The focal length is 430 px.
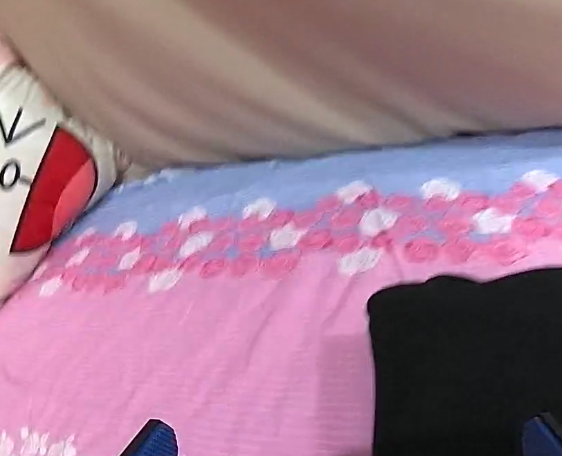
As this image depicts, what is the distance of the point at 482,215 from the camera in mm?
346

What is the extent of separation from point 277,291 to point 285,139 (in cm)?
22.3

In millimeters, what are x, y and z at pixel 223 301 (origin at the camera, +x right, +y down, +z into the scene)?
(-49, 62, 358)

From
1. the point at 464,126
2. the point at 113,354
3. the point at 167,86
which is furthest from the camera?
the point at 167,86

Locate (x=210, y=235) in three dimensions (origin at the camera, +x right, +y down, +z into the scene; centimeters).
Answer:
(-7.6, 0.7, 45.4)

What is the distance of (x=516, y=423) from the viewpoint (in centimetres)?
15.9

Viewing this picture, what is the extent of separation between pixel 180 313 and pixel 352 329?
15.8 centimetres

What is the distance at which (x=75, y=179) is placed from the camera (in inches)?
22.15

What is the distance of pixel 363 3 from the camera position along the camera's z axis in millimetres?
320

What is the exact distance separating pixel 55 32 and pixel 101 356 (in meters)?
0.41

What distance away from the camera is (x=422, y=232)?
13.84 inches

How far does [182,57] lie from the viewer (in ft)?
1.44

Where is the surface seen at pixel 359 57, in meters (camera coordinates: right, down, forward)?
(0.069, -0.165, 0.380)

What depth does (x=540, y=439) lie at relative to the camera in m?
0.09

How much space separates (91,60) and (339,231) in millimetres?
380

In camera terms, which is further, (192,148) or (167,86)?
(192,148)

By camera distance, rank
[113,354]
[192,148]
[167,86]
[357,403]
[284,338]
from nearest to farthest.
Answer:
[357,403] → [284,338] → [113,354] → [167,86] → [192,148]

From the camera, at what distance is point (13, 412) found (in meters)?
0.33

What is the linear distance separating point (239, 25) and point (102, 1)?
17.1 centimetres

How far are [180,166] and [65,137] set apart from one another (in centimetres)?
18.0

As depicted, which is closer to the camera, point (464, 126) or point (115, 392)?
point (115, 392)

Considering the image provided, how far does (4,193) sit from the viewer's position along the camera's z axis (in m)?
0.49

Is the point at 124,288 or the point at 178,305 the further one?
the point at 124,288
